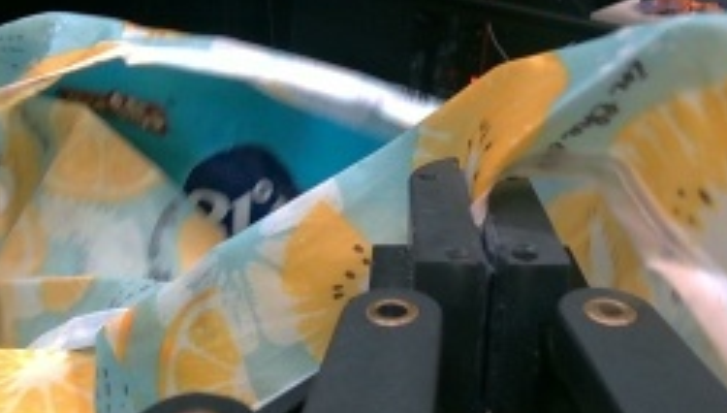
Pixel column 24, row 123 is at a depth of 205 millimeters.
Pixel column 391, row 77 is at a depth of 1684 millimeters.
Pixel column 463, row 213 is at a depth of 90 millimeters.
Pixel column 298, row 333 is at a depth of 135 millimeters.
Pixel column 606, row 248 is at a depth of 109 millimeters.
